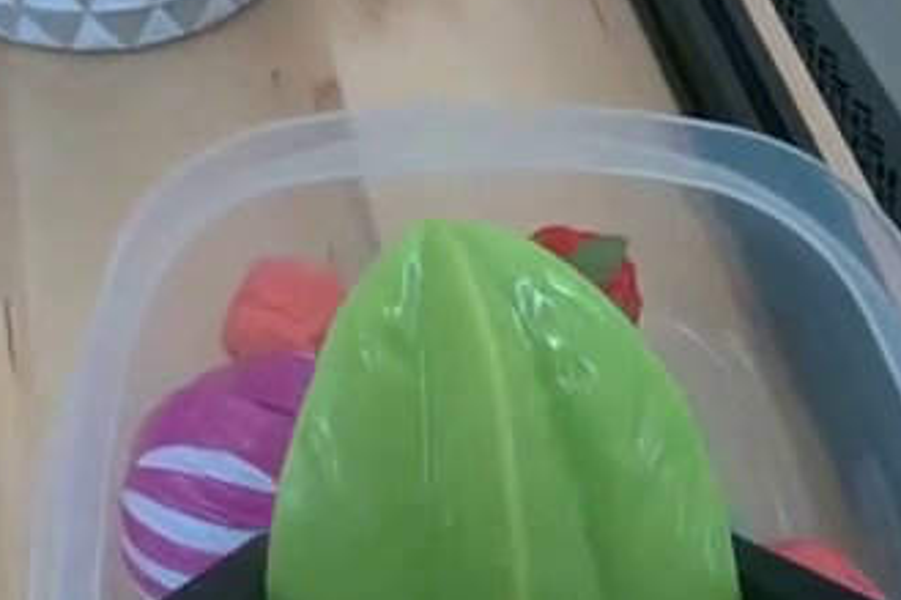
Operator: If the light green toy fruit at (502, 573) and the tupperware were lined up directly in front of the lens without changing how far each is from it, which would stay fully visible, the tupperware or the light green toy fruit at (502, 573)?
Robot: the light green toy fruit
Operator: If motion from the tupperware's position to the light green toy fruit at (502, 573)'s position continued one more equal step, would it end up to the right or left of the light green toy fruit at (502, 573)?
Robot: left
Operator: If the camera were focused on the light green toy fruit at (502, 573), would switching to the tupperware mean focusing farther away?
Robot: yes
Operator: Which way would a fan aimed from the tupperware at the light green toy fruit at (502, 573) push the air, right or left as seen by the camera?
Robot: left
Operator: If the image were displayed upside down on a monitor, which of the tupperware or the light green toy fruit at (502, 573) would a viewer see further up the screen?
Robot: the light green toy fruit
